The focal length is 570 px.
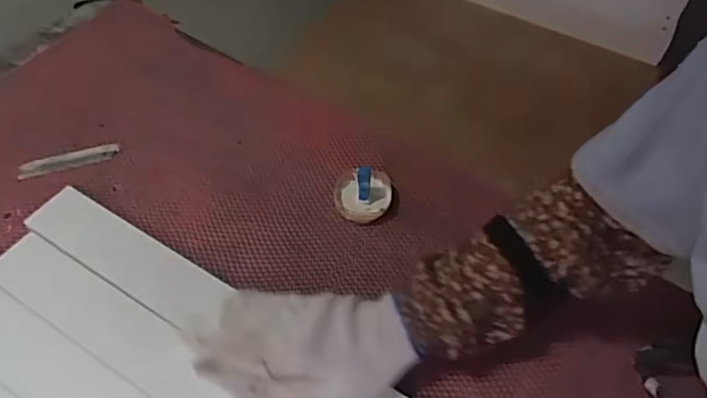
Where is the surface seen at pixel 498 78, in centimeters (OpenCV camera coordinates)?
(42.2, -34.8, 163.1)

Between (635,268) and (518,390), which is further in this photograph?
(518,390)

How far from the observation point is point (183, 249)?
1.934 feet

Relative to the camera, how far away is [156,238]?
1.910 ft

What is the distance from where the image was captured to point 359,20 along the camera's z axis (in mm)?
1565

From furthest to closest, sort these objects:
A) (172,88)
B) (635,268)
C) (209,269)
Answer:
(172,88) > (209,269) > (635,268)

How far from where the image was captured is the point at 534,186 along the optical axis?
1.71 m

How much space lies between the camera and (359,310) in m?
0.50

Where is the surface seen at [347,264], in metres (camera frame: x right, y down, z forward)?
(-0.007, 0.068, 0.587)

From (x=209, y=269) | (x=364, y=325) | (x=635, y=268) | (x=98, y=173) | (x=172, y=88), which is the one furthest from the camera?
(x=172, y=88)

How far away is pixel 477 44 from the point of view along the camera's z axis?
1607 millimetres

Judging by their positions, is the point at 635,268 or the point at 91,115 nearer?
the point at 635,268

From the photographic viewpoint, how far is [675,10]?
1.45m

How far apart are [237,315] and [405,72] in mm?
1260

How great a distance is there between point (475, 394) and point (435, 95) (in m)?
1.26

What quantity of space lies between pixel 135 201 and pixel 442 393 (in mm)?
376

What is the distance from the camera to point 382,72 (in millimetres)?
1634

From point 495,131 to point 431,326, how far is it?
1306 mm

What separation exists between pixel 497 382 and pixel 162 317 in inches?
12.48

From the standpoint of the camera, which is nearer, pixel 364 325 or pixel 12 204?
pixel 364 325

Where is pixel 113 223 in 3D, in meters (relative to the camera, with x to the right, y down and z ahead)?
(-0.249, 0.025, 0.589)

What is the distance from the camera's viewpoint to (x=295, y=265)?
1.925ft

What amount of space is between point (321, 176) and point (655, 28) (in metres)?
1.26
